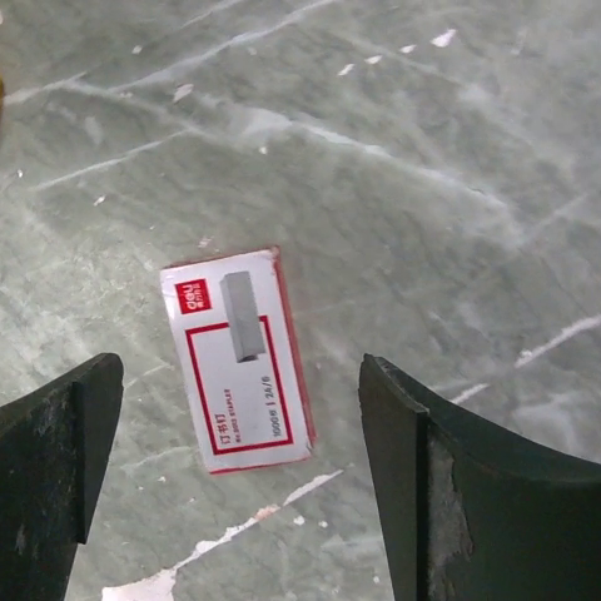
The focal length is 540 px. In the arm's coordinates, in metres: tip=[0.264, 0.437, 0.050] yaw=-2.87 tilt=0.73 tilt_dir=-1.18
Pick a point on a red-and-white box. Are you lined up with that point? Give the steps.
Red-and-white box: at (226, 294)
Spot straight below the gripper: (250, 346)
Gap right in the image ≈ -0.008 m
Gap up in the image ≈ 0.017 m
Image right, in the arm's axes = (cos(yaw), sin(yaw)) = (cos(-2.87), sin(-2.87)) = (-0.963, -0.268)
Image up, in the arm's axes = (-sin(yaw), cos(yaw)) = (0.268, -0.963)
Move = gap right * image right + gap up * image up = -0.008 * (-0.963, -0.268) + 0.017 * (0.268, -0.963) = (0.012, -0.014) m
Target = tip + move = (0.264, 0.437) + (0.012, -0.014) = (0.276, 0.423) m
Length of the move = sqrt(0.012^2 + (-0.014)^2) = 0.018 m
Lined up (within 0.02 m)? 0.018 < 0.02, so yes
